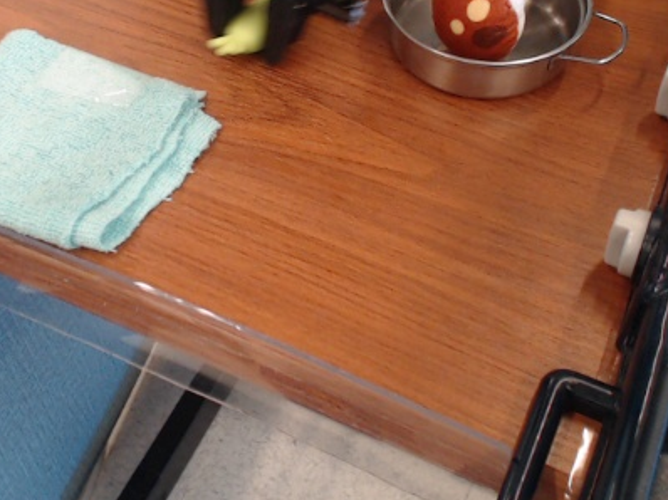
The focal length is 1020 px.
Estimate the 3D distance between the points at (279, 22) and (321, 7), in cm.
2.2
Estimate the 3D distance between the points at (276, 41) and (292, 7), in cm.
2.5
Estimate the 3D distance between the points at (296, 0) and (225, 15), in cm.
5.4
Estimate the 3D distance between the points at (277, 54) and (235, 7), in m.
0.04
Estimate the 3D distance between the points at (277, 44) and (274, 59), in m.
0.01
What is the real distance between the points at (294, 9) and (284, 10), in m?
0.006
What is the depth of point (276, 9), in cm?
48.3
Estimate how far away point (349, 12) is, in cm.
47.8
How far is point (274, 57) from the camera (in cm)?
50.6
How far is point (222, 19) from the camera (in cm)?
51.1
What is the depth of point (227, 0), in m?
0.51
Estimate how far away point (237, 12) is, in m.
0.53
